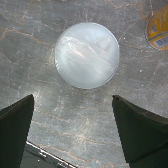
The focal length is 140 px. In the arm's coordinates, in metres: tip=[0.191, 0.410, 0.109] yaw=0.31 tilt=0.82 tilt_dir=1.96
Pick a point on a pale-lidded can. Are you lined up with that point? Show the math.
Pale-lidded can: at (87, 55)
Going straight down, the gripper lands at: (77, 89)
Gap right in the picture: about 0.016 m
Gap up in the picture: about 0.050 m
Picture right, in the arm's axes = (cos(yaw), sin(yaw)) = (cos(0.31), sin(0.31)) = (0.952, 0.305)
Picture up, in the arm's axes = (-sin(yaw), cos(yaw)) = (-0.305, 0.952)
Move = gap right * picture right + gap up * picture up = 0.016 * (0.952, 0.305) + 0.050 * (-0.305, 0.952) = (0.000, 0.052) m
Target = tip + move = (0.191, 0.410) + (0.000, 0.052) = (0.191, 0.462) m
Length of the move = sqrt(0.000^2 + 0.052^2) = 0.052 m
Lined up (within 0.02 m)? 0.052 >= 0.02, so no
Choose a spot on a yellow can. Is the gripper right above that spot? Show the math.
Yellow can: at (167, 26)
Going straight down, the gripper lands at: (77, 89)
Gap right in the picture: about 0.115 m
Gap up in the picture: about 0.088 m
Picture right, in the arm's axes = (cos(yaw), sin(yaw)) = (cos(0.31), sin(0.31)) = (0.952, 0.305)
Picture up, in the arm's axes = (-sin(yaw), cos(yaw)) = (-0.305, 0.952)
Move = gap right * picture right + gap up * picture up = 0.115 * (0.952, 0.305) + 0.088 * (-0.305, 0.952) = (0.083, 0.119) m
Target = tip + move = (0.191, 0.410) + (0.083, 0.119) = (0.274, 0.529) m
Length of the move = sqrt(0.083^2 + 0.119^2) = 0.145 m
Lined up (within 0.02 m)? 0.145 >= 0.02, so no
